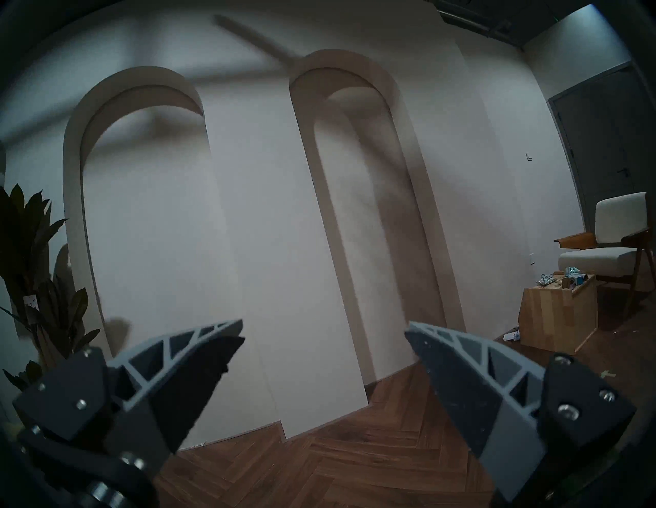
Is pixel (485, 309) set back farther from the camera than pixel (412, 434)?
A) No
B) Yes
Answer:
B)
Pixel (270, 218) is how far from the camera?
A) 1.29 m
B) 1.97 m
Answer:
A)
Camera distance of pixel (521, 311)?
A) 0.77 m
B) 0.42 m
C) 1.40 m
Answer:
C)
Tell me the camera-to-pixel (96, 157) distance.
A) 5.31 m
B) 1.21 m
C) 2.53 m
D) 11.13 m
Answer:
B)
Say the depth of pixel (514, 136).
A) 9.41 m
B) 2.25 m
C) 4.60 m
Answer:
B)
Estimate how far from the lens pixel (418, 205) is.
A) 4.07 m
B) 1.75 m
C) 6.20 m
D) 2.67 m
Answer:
B)
